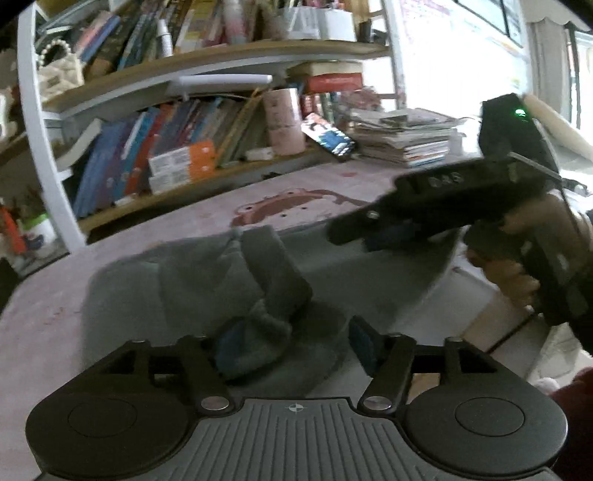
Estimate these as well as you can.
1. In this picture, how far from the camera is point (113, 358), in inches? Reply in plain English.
Around 2.9 inches.
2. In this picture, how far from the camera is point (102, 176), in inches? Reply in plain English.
Around 19.6 inches.
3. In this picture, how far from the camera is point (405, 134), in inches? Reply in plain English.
Around 21.3 inches.
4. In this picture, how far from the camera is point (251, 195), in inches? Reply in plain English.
Around 21.1 inches.
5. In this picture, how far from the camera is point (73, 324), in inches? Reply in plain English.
Around 10.0 inches.
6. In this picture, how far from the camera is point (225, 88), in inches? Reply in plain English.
Around 20.7 inches.
